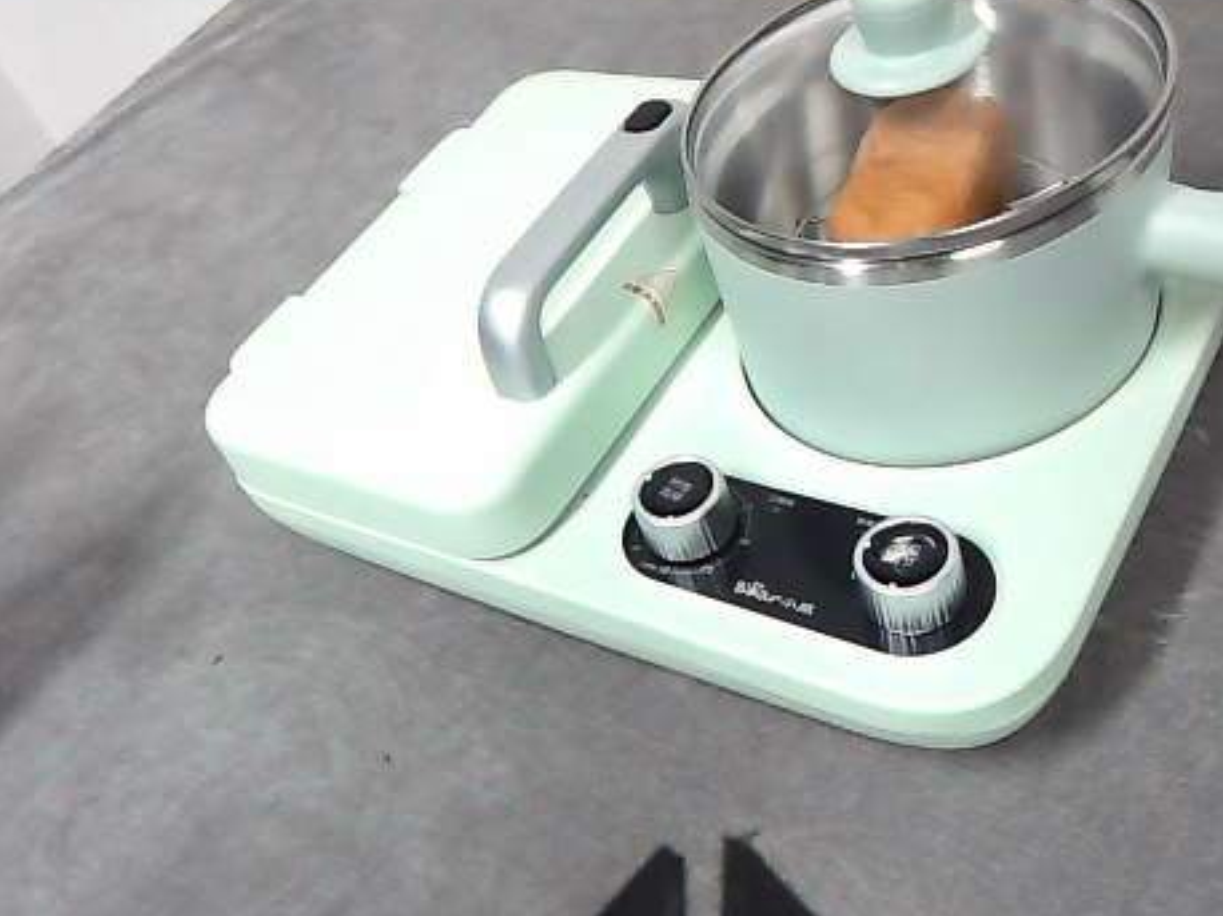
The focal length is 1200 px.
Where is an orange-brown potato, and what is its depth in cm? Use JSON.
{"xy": [933, 161], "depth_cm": 37.7}
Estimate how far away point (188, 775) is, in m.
0.485
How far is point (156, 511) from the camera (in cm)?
59.3
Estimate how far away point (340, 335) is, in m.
0.490
